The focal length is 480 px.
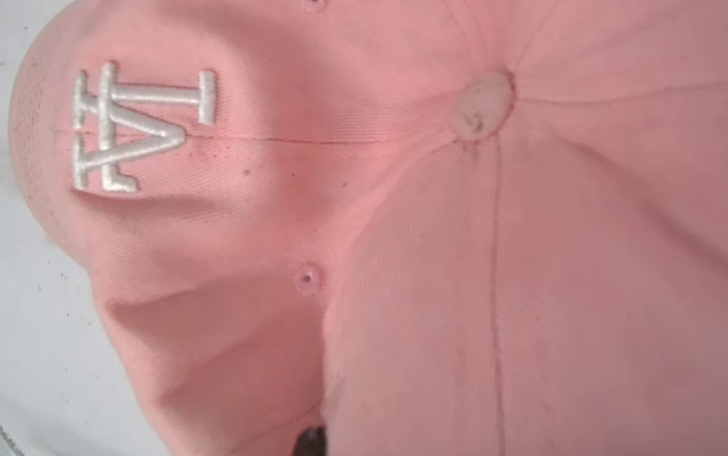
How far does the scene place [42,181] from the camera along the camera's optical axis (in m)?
0.140

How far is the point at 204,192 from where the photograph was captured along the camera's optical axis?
13.1 centimetres

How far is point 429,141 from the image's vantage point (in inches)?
5.17

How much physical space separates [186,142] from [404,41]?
65mm

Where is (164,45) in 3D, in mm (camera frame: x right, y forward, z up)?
(-54, 124, 46)

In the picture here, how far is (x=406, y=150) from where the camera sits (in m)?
0.133

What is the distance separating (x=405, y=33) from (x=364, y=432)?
9.1cm

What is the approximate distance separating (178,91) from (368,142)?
0.054 metres

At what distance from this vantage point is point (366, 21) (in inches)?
4.99

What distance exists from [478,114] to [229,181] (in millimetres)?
69

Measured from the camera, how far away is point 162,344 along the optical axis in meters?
0.121

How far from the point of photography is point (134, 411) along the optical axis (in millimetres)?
212

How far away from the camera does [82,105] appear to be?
0.127 meters

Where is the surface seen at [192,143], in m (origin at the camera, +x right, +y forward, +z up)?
(-0.048, 0.129, 0.022)

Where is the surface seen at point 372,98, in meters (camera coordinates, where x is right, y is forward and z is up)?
(0.002, 0.133, 0.034)

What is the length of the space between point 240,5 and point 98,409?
0.185 meters

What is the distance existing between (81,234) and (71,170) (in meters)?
0.017

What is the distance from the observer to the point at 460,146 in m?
0.126
